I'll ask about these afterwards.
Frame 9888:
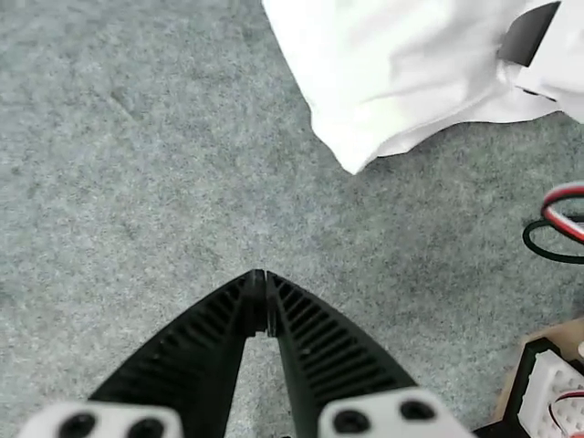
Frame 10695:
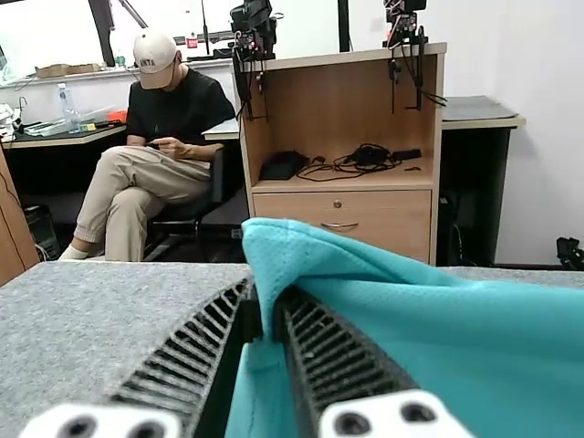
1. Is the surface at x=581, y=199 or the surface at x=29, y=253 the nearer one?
the surface at x=581, y=199
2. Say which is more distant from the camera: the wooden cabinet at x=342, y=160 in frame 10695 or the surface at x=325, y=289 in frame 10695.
The wooden cabinet at x=342, y=160 in frame 10695 lies farther out.
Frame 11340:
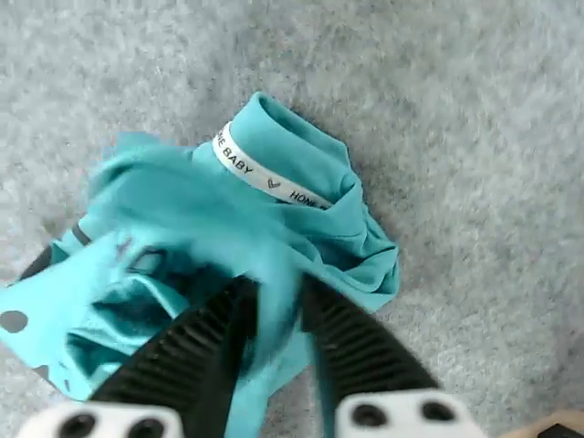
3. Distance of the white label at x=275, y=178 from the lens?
Close to 159 millimetres.
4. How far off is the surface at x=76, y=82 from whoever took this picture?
Maybe 189 millimetres.
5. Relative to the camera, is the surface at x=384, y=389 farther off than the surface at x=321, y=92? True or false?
false
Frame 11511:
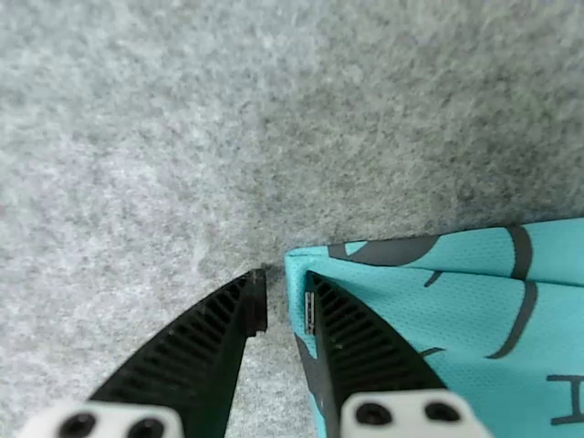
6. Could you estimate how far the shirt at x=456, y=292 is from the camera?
118 millimetres or so.
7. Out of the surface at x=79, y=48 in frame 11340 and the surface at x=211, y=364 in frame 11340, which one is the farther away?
the surface at x=79, y=48 in frame 11340
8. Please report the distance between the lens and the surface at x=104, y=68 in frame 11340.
I'd estimate 187 millimetres.
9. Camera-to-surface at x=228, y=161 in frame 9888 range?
Close to 249 millimetres.
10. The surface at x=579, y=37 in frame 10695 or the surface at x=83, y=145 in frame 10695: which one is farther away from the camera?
My answer is the surface at x=83, y=145 in frame 10695.
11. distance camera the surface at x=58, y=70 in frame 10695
It's about 2301 millimetres away.
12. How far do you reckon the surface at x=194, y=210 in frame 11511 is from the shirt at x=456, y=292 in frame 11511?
It's about 77 millimetres.
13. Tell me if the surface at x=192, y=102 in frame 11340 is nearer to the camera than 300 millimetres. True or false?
true
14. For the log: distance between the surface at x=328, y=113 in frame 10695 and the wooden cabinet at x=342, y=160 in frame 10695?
About 157 millimetres.
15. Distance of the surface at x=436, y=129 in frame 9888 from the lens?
Its depth is about 227 millimetres.
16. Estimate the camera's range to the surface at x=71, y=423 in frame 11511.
It's roughly 71 millimetres from the lens.
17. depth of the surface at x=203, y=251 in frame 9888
I'd estimate 260 millimetres.
